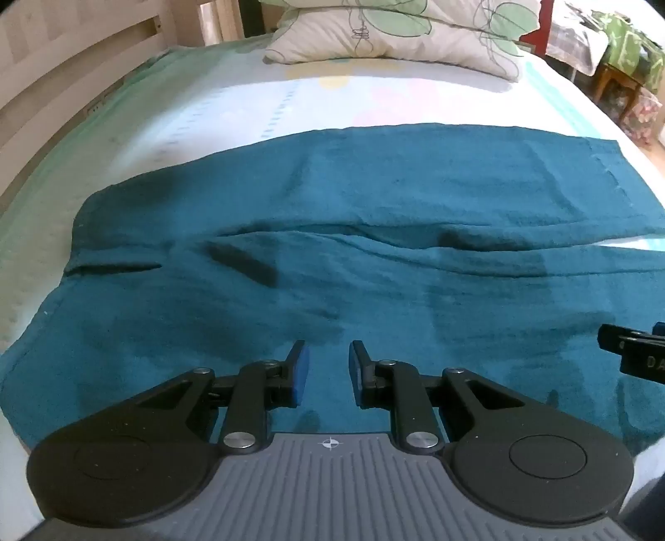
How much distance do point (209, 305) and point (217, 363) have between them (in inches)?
1.70

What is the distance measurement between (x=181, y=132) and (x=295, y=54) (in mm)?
304

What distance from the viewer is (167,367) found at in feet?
0.570

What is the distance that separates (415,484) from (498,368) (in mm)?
150

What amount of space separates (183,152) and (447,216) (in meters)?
0.309

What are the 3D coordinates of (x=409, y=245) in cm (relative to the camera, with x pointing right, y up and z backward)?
(5.2, 2.7, -22.2)

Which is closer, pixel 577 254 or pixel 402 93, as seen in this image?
pixel 577 254

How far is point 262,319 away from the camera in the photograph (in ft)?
0.626

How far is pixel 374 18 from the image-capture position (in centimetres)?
42.3

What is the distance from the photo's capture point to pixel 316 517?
42 mm

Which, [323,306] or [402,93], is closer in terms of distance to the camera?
[323,306]

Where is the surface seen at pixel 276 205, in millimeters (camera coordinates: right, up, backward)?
(-52, 65, -251)

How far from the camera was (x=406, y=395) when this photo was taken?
0.080m

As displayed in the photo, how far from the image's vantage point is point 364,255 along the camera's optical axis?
0.217 metres

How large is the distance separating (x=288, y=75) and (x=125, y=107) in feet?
1.209

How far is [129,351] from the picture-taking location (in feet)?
0.589

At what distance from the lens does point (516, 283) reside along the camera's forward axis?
203 mm

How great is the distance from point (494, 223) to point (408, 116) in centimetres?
20.4

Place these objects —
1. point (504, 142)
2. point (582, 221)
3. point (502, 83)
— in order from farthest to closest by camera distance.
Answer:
1. point (502, 83)
2. point (504, 142)
3. point (582, 221)

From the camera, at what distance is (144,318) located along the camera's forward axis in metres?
0.194

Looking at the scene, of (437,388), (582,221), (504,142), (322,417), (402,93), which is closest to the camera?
(437,388)

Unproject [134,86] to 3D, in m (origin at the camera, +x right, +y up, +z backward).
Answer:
(-0.511, 0.493, -0.534)

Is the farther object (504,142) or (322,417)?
(504,142)
